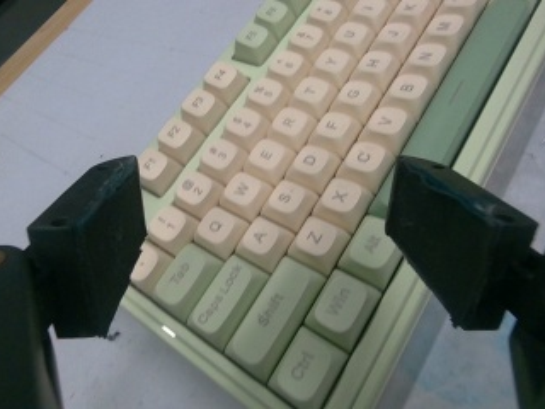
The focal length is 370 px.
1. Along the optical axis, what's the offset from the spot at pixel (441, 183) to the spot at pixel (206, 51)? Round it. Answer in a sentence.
The extra depth of the spot at pixel (206, 51) over the spot at pixel (441, 183) is 17cm.
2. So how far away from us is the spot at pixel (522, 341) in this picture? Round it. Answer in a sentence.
The scene depth at the spot at pixel (522, 341) is 7cm.
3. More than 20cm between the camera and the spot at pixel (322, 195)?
no
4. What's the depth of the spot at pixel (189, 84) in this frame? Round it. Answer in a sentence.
The distance between the lens and the spot at pixel (189, 84) is 25cm.
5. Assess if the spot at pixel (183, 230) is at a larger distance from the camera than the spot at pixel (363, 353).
yes
